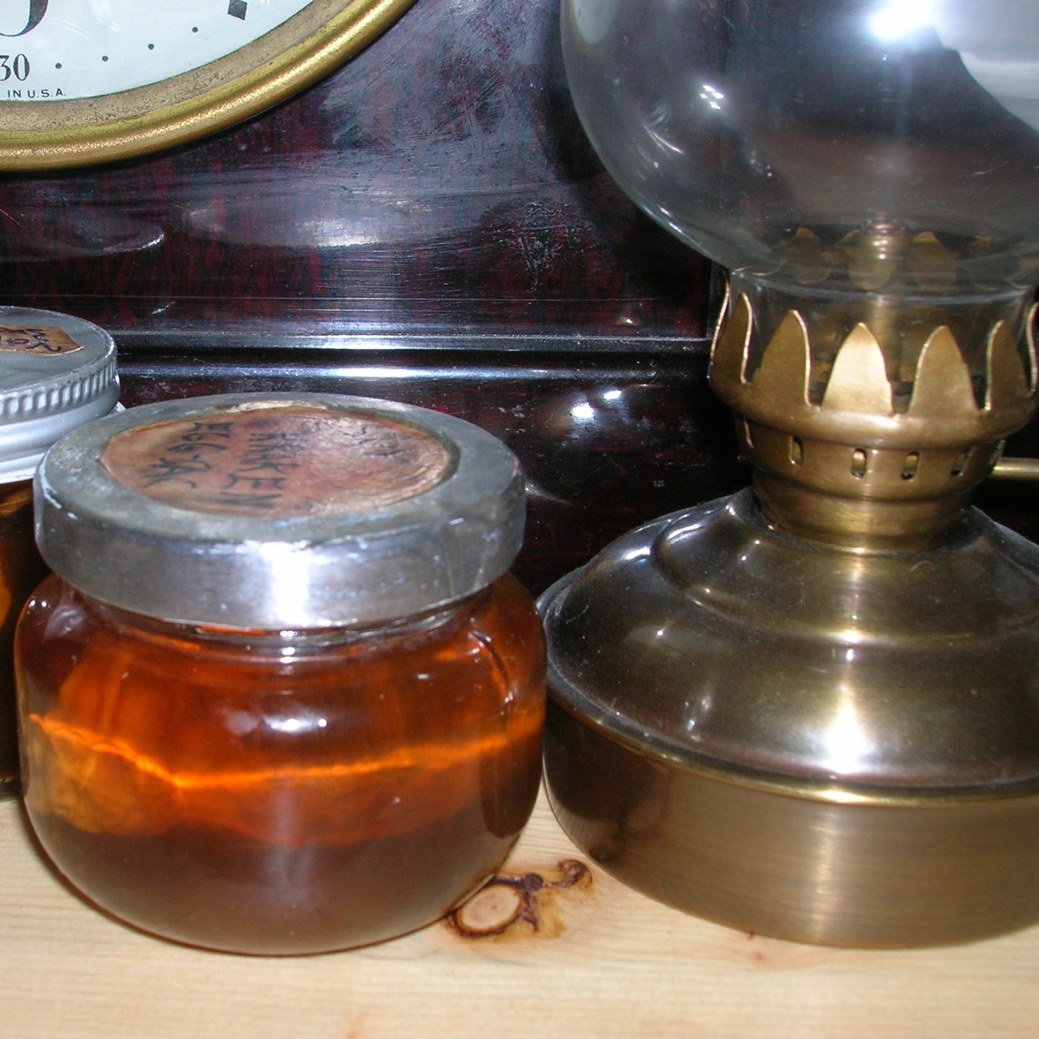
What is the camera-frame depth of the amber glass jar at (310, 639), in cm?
22.7
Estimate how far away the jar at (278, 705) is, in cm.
22.7
